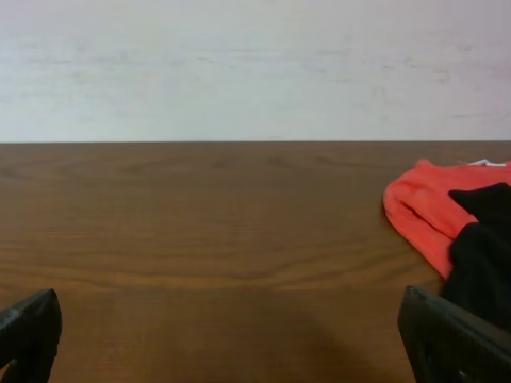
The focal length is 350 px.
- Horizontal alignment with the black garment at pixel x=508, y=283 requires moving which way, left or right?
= right
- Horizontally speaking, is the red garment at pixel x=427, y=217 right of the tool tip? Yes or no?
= yes
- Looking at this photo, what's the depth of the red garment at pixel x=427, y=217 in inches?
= 15.9
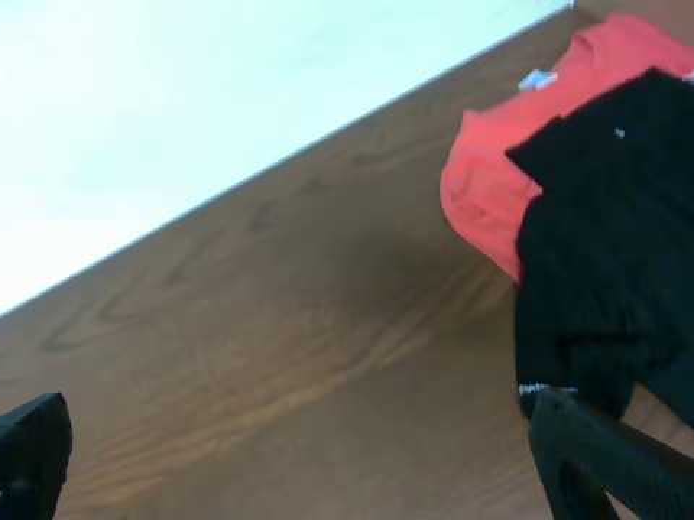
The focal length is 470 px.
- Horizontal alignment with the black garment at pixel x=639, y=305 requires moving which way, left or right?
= right
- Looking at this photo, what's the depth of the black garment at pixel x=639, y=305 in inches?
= 16.2
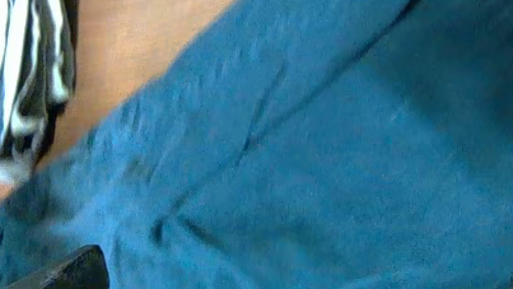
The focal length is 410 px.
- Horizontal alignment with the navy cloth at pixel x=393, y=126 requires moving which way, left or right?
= right
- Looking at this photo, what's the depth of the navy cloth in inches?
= 7.5
